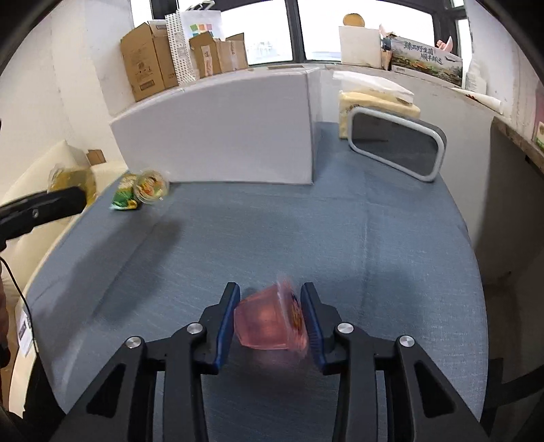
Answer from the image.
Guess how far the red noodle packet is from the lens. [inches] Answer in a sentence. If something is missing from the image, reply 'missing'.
missing
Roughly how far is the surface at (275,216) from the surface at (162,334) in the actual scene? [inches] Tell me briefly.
Straight line: 5.4 in.
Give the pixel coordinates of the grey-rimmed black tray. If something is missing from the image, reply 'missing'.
(396,145)
